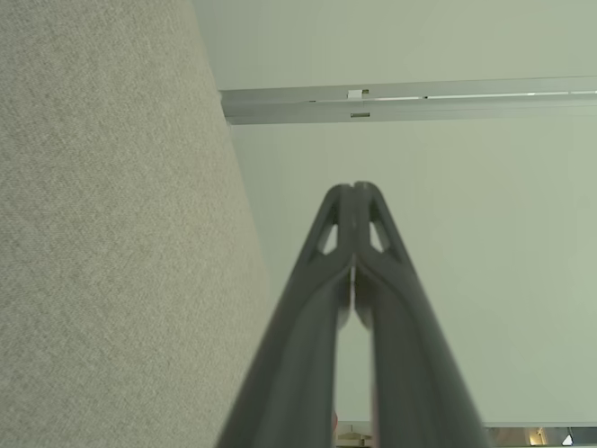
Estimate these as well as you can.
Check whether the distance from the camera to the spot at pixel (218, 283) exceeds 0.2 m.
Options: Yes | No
Yes
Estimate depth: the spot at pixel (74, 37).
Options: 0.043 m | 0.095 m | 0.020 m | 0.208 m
0.208 m
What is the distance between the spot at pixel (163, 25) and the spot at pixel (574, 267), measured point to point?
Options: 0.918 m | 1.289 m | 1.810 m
0.918 m
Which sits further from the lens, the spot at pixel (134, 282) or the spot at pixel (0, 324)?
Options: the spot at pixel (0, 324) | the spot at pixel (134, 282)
the spot at pixel (134, 282)
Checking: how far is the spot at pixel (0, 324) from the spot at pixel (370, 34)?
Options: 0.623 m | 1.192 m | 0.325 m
0.623 m
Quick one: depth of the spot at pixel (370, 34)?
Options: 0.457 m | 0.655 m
0.655 m
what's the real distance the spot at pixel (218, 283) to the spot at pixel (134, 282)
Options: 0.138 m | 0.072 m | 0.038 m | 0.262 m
0.138 m
